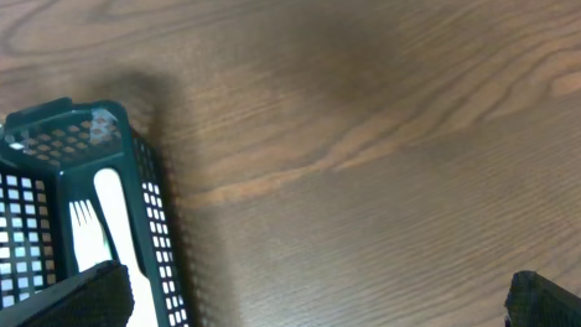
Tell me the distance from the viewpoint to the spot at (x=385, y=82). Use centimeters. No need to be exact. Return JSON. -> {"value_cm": 39}
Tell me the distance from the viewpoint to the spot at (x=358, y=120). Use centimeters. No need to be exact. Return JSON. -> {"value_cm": 39}
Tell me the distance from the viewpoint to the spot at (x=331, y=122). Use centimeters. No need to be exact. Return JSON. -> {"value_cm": 39}
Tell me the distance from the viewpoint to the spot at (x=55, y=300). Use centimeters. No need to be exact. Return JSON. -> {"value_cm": 8}
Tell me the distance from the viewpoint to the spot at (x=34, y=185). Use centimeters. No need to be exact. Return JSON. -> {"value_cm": 37}
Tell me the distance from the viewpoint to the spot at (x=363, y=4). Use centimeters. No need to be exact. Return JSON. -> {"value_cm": 41}
